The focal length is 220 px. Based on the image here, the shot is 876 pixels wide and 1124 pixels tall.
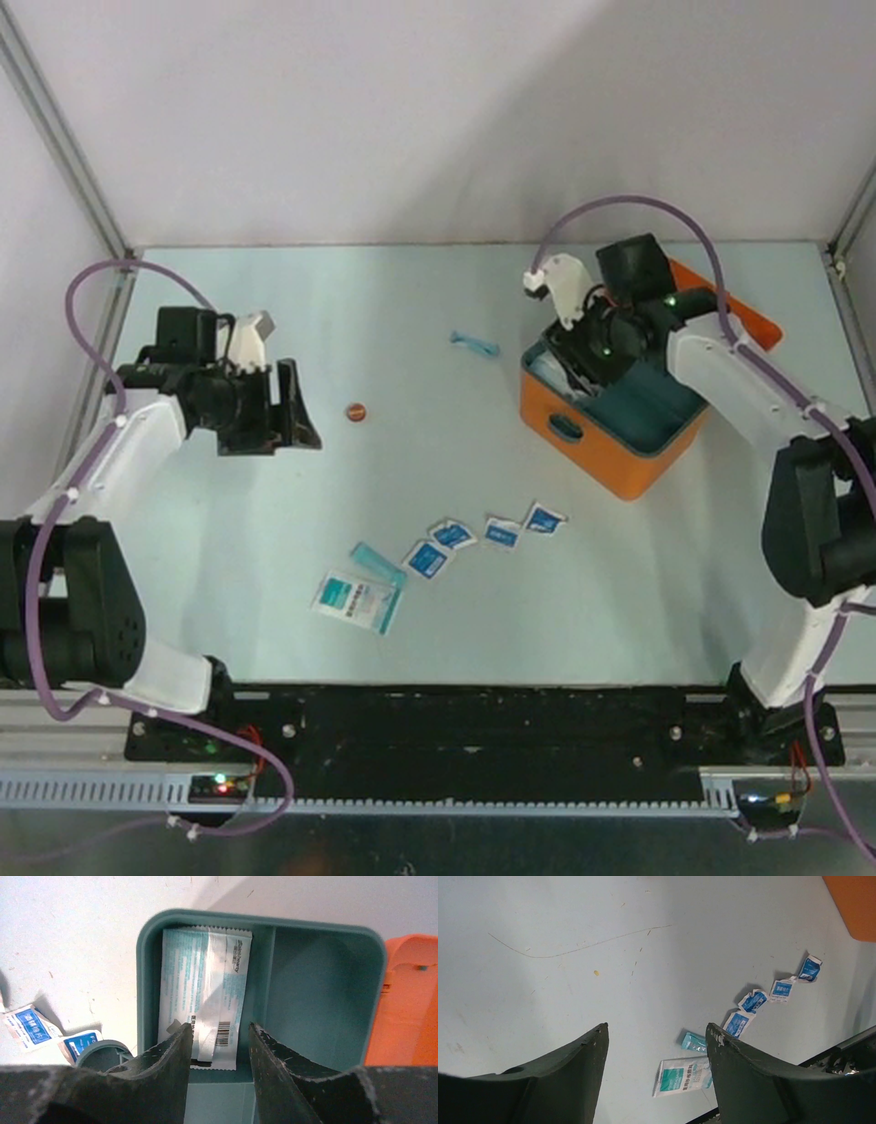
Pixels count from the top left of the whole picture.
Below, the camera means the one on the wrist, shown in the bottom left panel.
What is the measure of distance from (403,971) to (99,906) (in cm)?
30.4

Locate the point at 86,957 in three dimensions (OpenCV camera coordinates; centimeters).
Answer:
(-14.5, -4.7, 23.8)

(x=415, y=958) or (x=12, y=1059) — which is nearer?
(x=415, y=958)

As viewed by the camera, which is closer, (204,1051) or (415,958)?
(204,1051)

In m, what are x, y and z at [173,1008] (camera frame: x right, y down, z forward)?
(-0.031, 0.005, 0.145)

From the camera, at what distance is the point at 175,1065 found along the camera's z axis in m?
0.093

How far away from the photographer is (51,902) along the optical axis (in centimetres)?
22.3

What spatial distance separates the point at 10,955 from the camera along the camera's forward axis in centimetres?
22.9

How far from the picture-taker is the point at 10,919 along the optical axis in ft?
0.727

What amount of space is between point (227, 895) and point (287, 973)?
134 mm

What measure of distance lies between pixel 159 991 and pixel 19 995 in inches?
7.97

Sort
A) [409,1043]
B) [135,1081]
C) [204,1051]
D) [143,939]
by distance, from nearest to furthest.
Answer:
1. [135,1081]
2. [143,939]
3. [204,1051]
4. [409,1043]

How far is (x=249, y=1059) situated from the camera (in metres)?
0.164

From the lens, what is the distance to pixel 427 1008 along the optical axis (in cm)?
23.8

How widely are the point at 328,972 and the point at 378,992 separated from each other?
0.034 metres

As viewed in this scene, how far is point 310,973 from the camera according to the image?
0.162m

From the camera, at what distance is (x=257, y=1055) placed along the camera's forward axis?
112 millimetres
